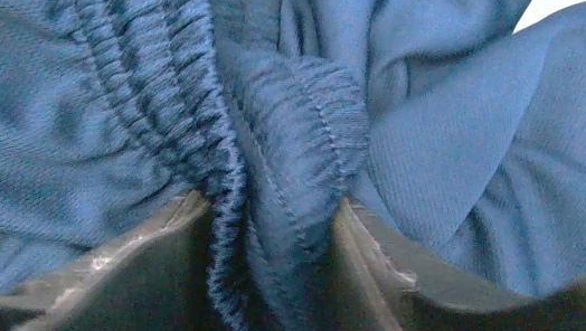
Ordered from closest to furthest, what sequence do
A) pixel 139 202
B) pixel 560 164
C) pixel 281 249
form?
pixel 281 249
pixel 139 202
pixel 560 164

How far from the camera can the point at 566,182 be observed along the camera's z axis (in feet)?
0.55

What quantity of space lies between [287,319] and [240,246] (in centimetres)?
2.2

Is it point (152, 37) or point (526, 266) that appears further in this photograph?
point (526, 266)

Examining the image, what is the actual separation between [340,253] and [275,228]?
0.02 m

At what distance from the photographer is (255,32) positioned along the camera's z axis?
0.17m

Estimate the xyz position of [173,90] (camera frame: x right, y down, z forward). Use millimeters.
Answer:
(-33, -21, 131)

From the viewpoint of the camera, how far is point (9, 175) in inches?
5.34

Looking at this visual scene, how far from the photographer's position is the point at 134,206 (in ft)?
0.46

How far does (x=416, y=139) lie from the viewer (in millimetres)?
159

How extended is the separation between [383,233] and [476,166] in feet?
0.21

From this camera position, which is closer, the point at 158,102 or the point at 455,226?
the point at 158,102

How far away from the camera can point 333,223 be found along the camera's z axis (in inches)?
4.91

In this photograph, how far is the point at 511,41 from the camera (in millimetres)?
177

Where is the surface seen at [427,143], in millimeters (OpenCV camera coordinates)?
(44, -7, 159)

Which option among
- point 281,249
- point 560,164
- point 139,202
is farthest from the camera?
point 560,164

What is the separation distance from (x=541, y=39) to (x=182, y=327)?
0.16 metres

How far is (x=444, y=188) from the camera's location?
6.15 inches

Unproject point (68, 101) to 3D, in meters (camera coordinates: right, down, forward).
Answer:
(-0.067, -0.019, 0.141)

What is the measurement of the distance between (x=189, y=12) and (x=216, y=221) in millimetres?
58

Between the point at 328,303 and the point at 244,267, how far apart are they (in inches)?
0.91

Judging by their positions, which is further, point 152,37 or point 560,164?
point 560,164

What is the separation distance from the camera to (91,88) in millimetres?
141
